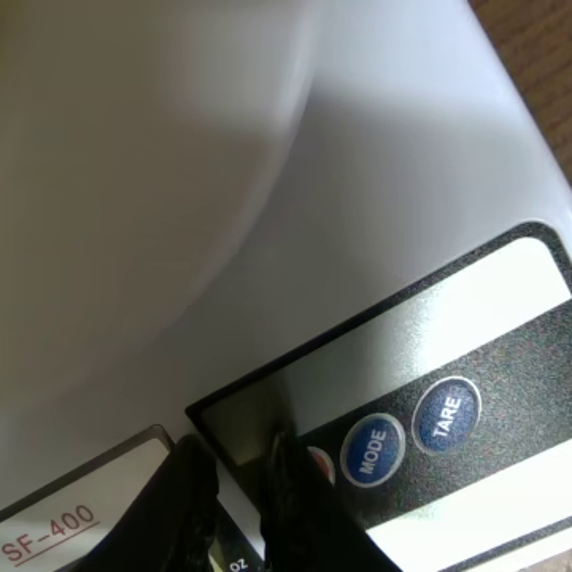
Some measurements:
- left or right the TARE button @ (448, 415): right
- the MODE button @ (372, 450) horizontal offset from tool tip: 2.5 cm right
